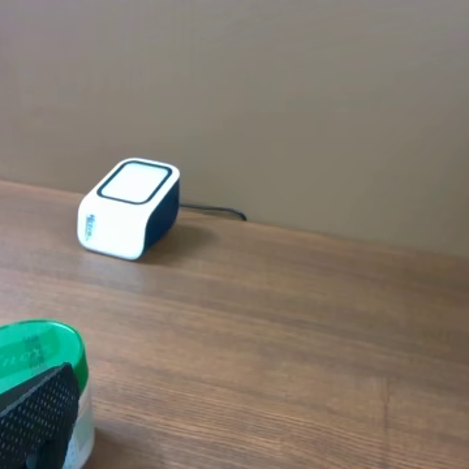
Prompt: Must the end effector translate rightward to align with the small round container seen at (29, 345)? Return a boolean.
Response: false

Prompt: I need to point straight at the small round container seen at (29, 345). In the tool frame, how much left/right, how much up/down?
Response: 14.3 centimeters left, 8.5 centimeters down

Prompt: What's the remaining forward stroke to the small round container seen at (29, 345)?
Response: 11.6 centimeters

